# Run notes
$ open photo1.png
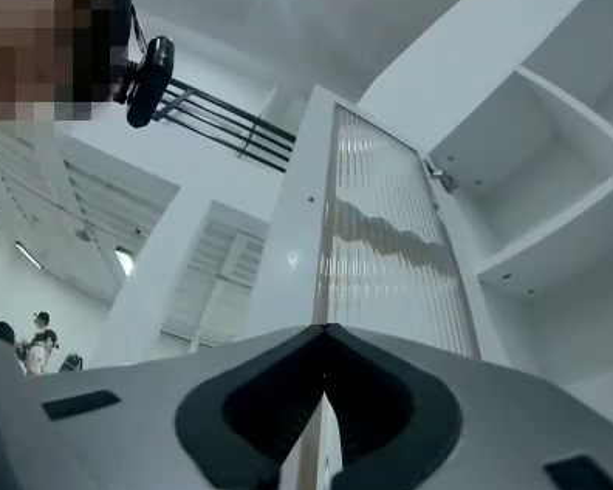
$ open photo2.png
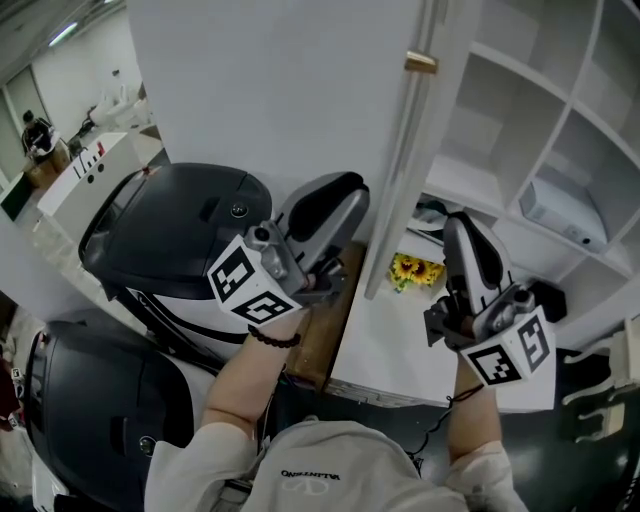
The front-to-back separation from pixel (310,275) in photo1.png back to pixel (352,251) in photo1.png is 34mm.
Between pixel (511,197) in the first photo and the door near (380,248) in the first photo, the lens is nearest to the door near (380,248) in the first photo.
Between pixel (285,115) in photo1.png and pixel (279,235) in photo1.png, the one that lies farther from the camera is pixel (285,115) in photo1.png.
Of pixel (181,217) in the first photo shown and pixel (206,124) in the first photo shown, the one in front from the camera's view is pixel (181,217) in the first photo shown.
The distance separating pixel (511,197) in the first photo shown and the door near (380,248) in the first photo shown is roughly 501mm.
